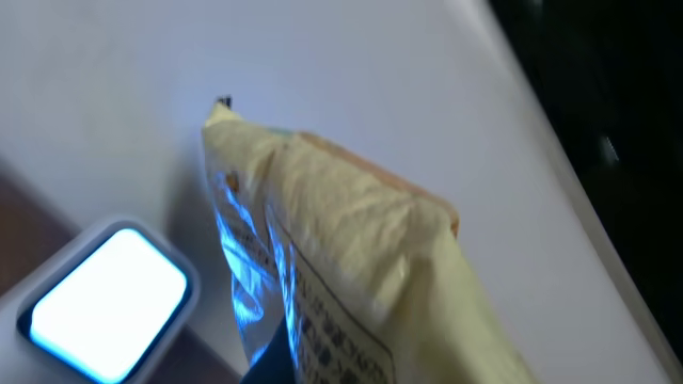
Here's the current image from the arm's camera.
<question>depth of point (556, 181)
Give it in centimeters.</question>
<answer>29.7 centimeters</answer>
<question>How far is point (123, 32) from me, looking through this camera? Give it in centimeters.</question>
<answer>25.0 centimeters</answer>
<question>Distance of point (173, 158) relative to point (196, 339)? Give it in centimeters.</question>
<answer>18.2 centimeters</answer>
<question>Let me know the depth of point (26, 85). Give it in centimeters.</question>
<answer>26.3 centimeters</answer>
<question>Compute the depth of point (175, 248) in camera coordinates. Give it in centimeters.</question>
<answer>31.3 centimeters</answer>
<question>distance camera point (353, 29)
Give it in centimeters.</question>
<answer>25.6 centimeters</answer>
